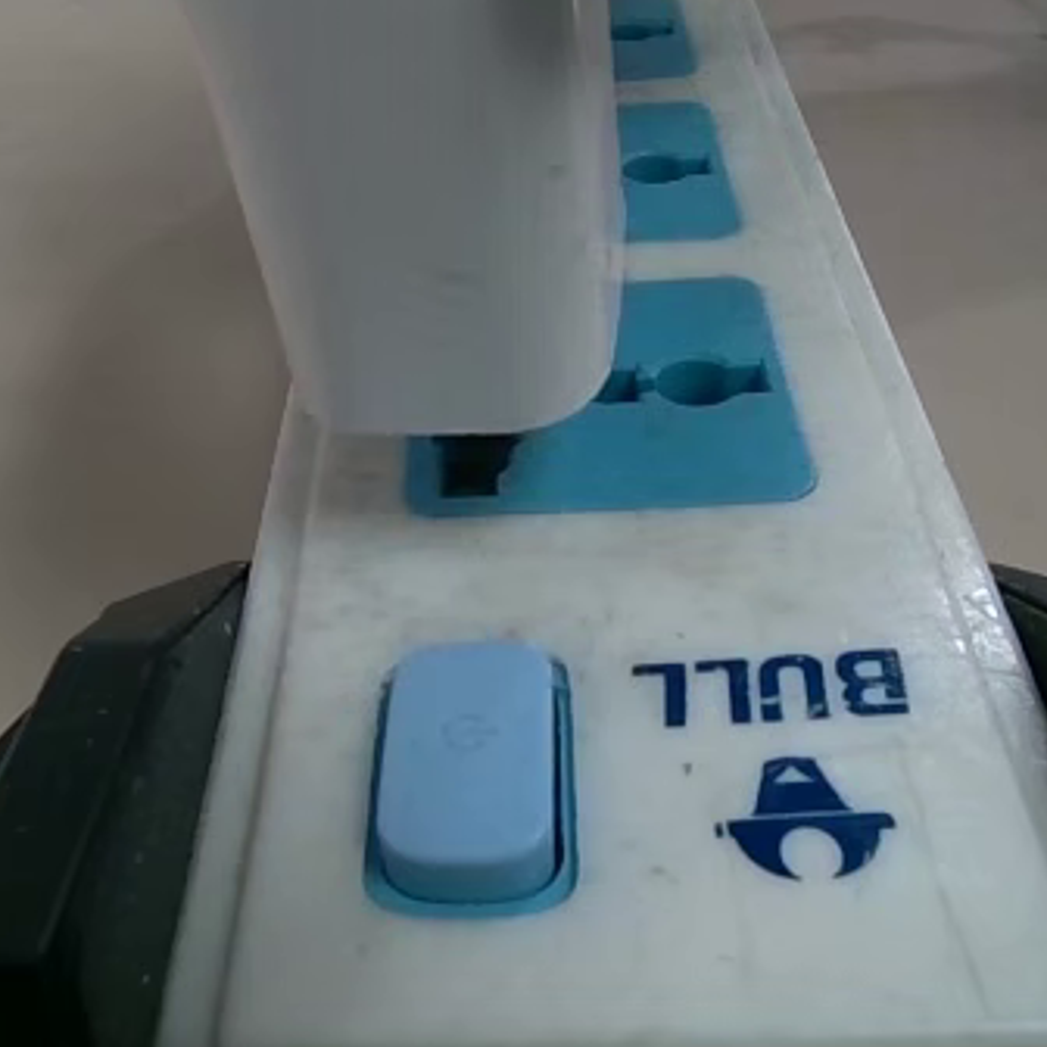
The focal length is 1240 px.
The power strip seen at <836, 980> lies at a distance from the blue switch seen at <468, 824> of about 22 millimeters.
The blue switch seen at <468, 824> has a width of 11 millimeters.
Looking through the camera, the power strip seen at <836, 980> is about 66 millimeters away.
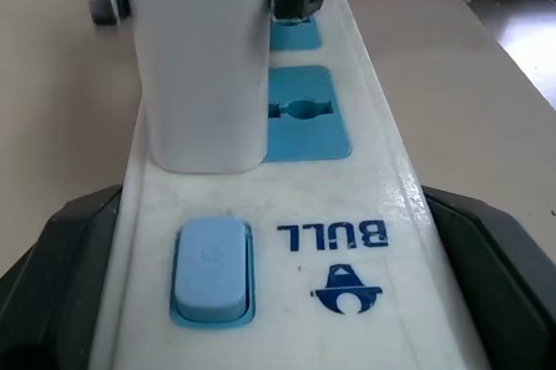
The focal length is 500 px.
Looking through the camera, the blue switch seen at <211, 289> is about 72 millimeters away.
